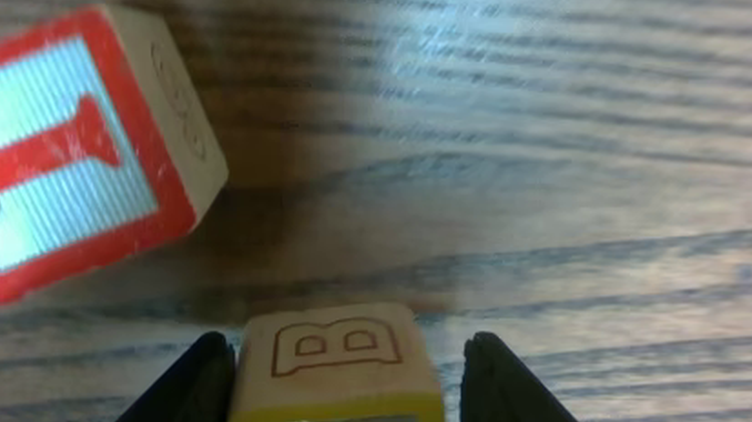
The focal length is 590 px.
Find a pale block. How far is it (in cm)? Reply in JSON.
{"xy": [335, 411], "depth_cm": 7.7}
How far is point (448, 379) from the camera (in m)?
0.111
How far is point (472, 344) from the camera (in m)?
0.090
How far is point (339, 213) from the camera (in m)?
0.105
